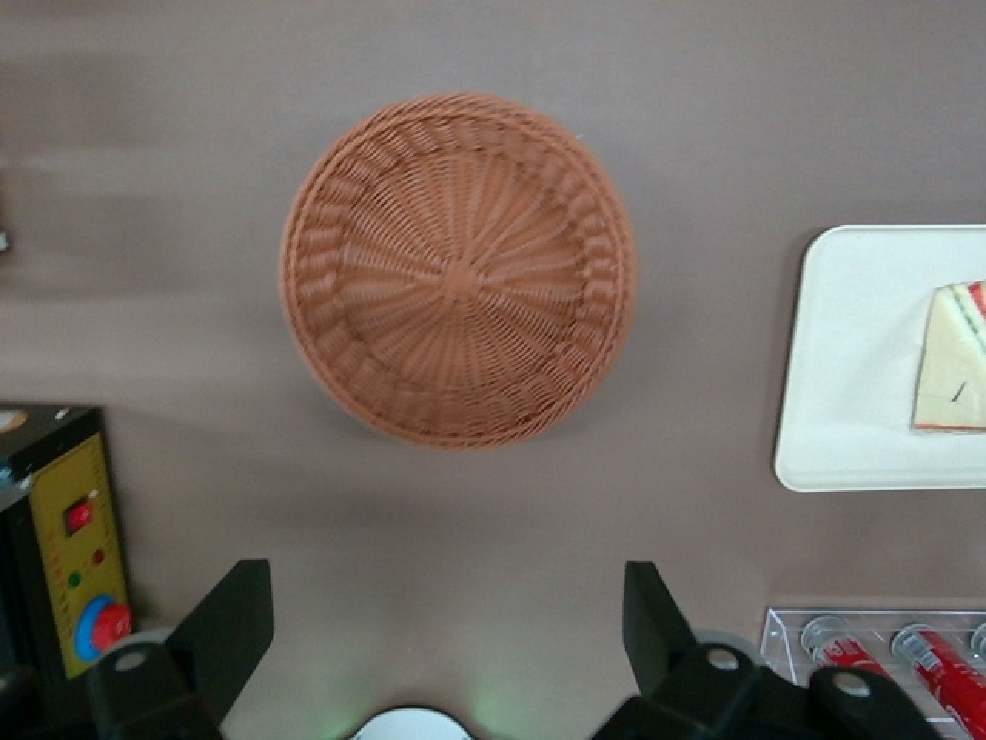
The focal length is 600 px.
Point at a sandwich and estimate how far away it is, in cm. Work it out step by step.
Pixel: (955, 361)
Edge pixels: (949, 285), (949, 430)
Size in pixels = 430 - 285 = 145 px
Actual size ≈ 13.5 cm
Depth = focal length * actual size / size in pixels = 600 * 13.5 / 145 = 55.9 cm
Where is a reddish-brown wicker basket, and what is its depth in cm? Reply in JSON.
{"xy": [461, 269], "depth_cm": 52.1}
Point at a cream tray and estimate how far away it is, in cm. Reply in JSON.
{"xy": [857, 355], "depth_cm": 57.5}
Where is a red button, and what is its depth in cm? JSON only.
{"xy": [80, 514], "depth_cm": 54.4}
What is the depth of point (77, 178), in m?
0.512
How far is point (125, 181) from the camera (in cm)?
51.3
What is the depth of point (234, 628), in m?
0.127
